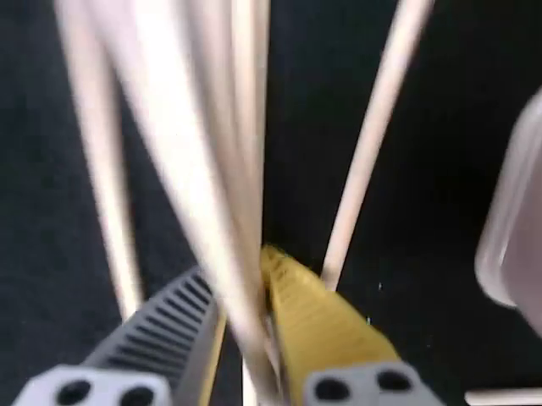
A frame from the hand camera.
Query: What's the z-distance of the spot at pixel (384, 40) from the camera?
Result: About 0.088 m.
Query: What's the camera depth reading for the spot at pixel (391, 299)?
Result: About 0.120 m from the camera.
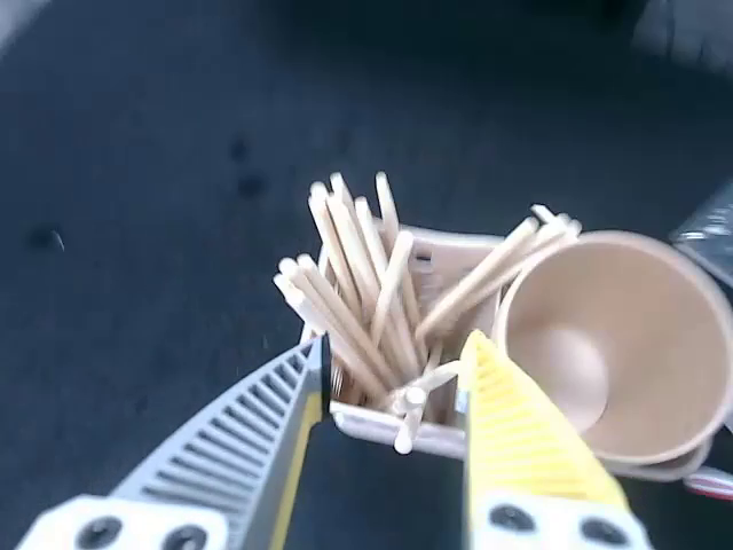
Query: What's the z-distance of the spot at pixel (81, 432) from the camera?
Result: About 0.347 m.
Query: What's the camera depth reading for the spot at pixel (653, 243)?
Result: About 0.383 m from the camera.
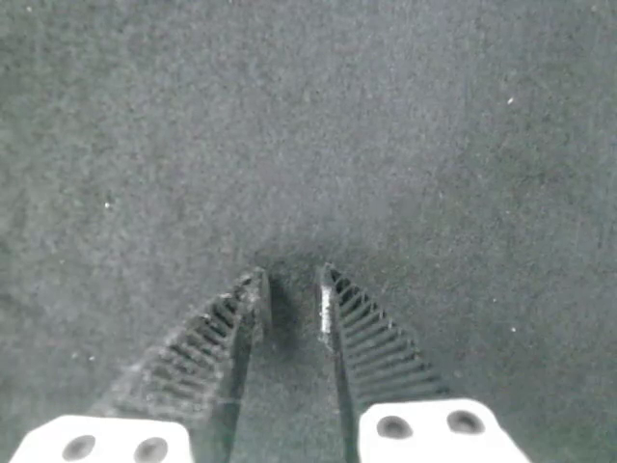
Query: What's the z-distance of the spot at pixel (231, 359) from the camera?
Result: About 0.092 m.
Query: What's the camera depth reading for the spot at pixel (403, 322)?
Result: About 0.131 m from the camera.
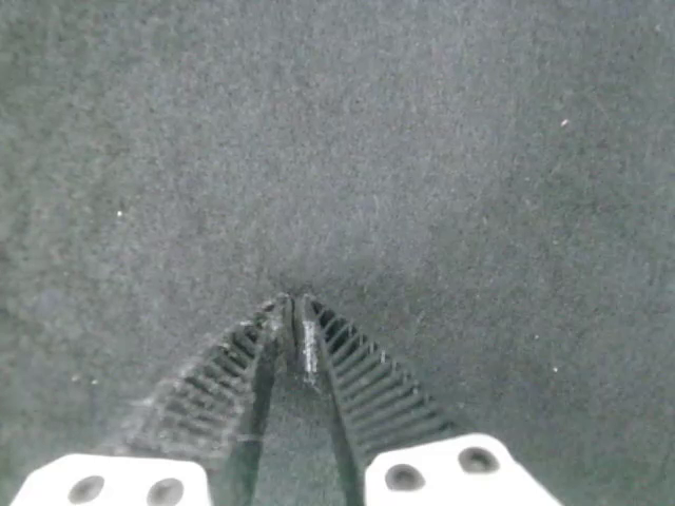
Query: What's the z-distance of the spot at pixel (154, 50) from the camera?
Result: About 0.115 m.
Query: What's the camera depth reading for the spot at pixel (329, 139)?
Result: About 0.122 m from the camera.
